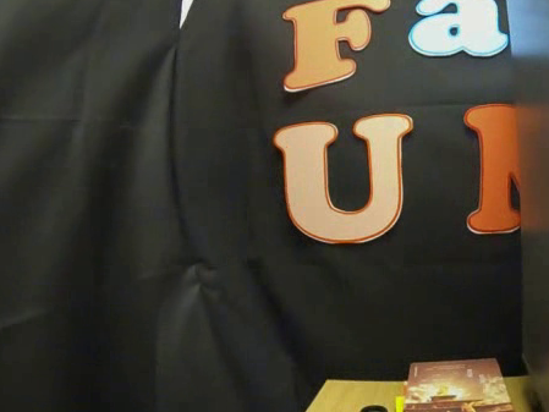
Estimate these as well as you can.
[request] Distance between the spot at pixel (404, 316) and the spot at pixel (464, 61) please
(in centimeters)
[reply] The vector from the spot at pixel (404, 316) to the spot at pixel (464, 61) has a length of 72 cm.
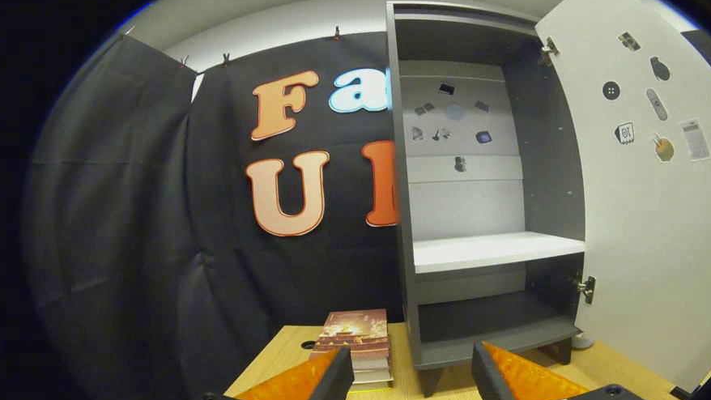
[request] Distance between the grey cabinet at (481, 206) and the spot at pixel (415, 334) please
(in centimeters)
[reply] The vector from the grey cabinet at (481, 206) to the spot at pixel (415, 334) has a length of 46 cm.
